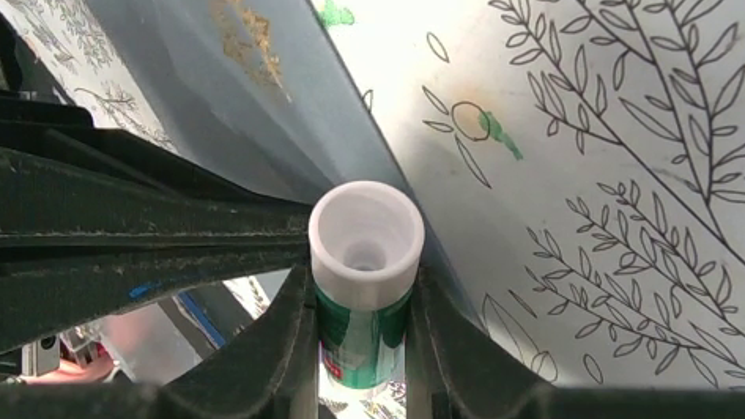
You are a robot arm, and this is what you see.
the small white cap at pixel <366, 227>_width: 19 millimeters
